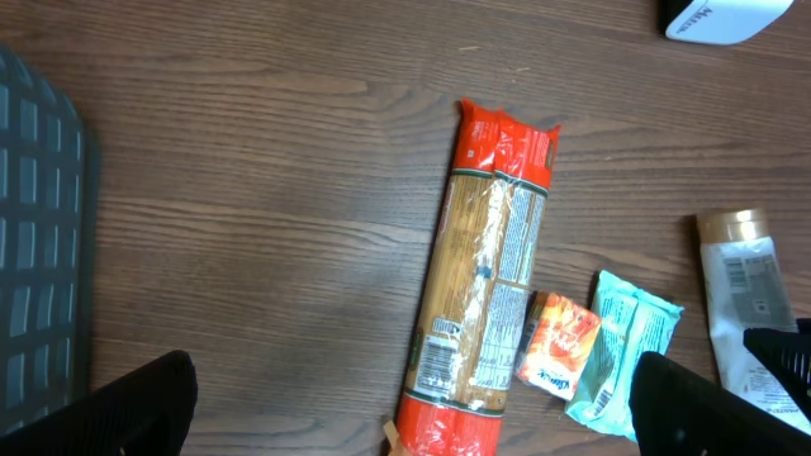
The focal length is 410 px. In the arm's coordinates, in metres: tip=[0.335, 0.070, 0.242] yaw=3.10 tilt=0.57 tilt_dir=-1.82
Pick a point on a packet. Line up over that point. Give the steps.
Packet: pixel (640, 317)
Going straight down, the gripper lands at: (365, 299)
Gap right in the image ≈ 0.232 m
Gap up in the image ≈ -0.013 m
Image right, in the arm's axes = (cos(yaw), sin(yaw)) = (cos(3.10), sin(3.10)) = (-0.999, 0.042)
Image up, in the arm's axes = (-sin(yaw), cos(yaw)) = (-0.042, -0.999)
Move = gap right · image right + gap up · image up = 0.232 · (-0.999, 0.042) + (-0.013) · (-0.042, -0.999) = (-0.231, 0.023) m
New position = tip + move = (0.335, 0.070) + (-0.231, 0.023) = (0.104, 0.093) m
Distance to move = √((-0.231)² + 0.023²) = 0.232 m
Lined up before moving (within 0.02 m)? 0.232 ≥ 0.02, so no
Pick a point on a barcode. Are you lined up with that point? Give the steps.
Barcode: pixel (435, 375)
Going straight down, the gripper lands at: (365, 299)
Gap right in the image ≈ 0.053 m
Gap up in the image ≈ -0.056 m
Image right, in the arm's axes = (cos(yaw), sin(yaw)) = (cos(3.10), sin(3.10)) = (-0.999, 0.042)
Image up, in the arm's axes = (-sin(yaw), cos(yaw)) = (-0.042, -0.999)
Move = gap right · image right + gap up · image up = 0.053 · (-0.999, 0.042) + (-0.056) · (-0.042, -0.999) = (-0.051, 0.058) m
New position = tip + move = (0.335, 0.070) + (-0.051, 0.058) = (0.284, 0.128) m
Distance to move = √((-0.051)² + 0.058²) = 0.077 m
Lined up (within 0.02 m)? 0.077 ≥ 0.02, so no
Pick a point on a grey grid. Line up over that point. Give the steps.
Grey grid: pixel (41, 124)
Going straight down, the gripper lands at: (365, 299)
Gap right in the image ≈ -0.205 m
Gap up in the image ≈ 0.111 m
Image right, in the arm's axes = (cos(yaw), sin(yaw)) = (cos(3.10), sin(3.10)) = (-0.999, 0.042)
Image up, in the arm's axes = (-sin(yaw), cos(yaw)) = (-0.042, -0.999)
Move = gap right · image right + gap up · image up = -0.205 · (-0.999, 0.042) + 0.111 · (-0.042, -0.999) = (0.200, -0.119) m
New position = tip + move = (0.335, 0.070) + (0.200, -0.119) = (0.535, -0.049) m
Distance to move = √(0.200² + (-0.119)²) = 0.233 m
Lined up before moving (within 0.02 m)? 0.233 ≥ 0.02, so no
